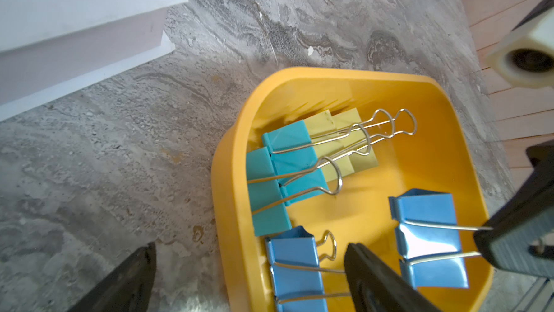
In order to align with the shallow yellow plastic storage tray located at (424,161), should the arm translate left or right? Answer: The shallow yellow plastic storage tray? right.
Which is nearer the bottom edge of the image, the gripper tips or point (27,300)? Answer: Point (27,300) is nearer the bottom of the image than the gripper tips.
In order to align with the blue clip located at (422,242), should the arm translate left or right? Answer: The blue clip located at (422,242)? right.
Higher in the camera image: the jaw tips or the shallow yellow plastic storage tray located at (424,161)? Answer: The shallow yellow plastic storage tray located at (424,161) is higher in the camera image.
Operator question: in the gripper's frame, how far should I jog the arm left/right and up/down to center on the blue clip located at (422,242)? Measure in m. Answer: Shift 0.101m right and 0.023m down.
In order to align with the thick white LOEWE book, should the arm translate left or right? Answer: The thick white LOEWE book? left.
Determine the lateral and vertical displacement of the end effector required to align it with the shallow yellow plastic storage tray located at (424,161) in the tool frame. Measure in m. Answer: Shift 0.176m right and 0.034m down.
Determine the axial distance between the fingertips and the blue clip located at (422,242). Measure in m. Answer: Approximately 0.020m.
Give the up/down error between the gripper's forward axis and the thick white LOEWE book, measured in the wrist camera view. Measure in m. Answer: Roughly 0.090m up.
